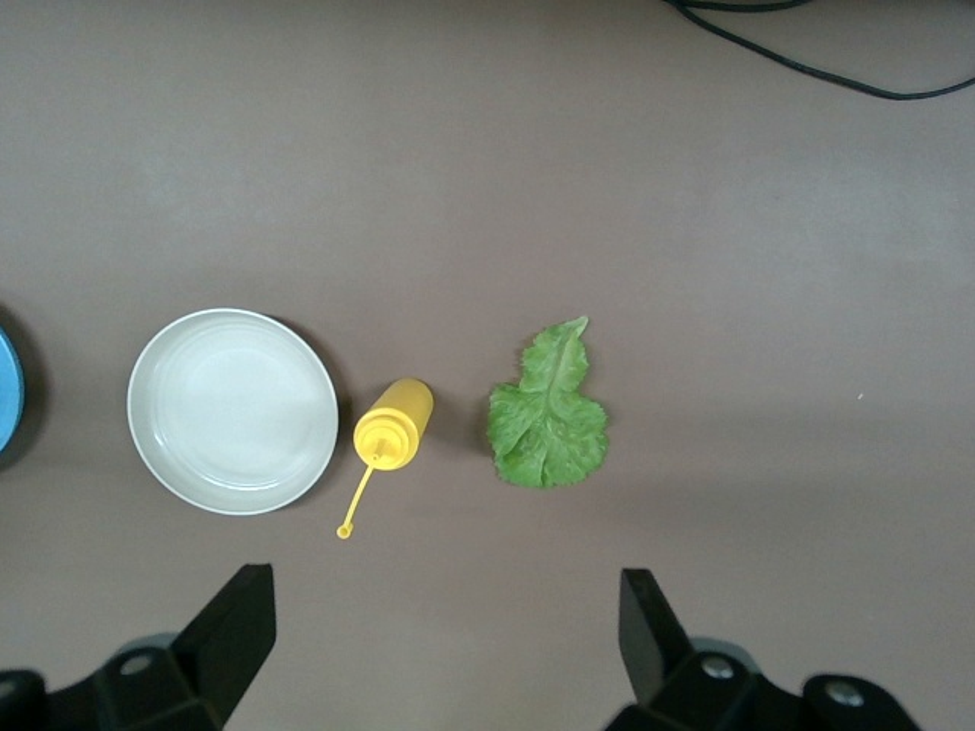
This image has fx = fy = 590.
In the camera image, does the yellow squeeze bottle @ [390, 430] fail to be on the gripper's right? Yes
Should someone who says the green lettuce leaf appears left of the gripper in the wrist camera view be corrected? Yes
If you're looking at the green lettuce leaf in the image and want to look at the yellow squeeze bottle @ [390, 430] next, which way do you shift your gaze, left or right? Left
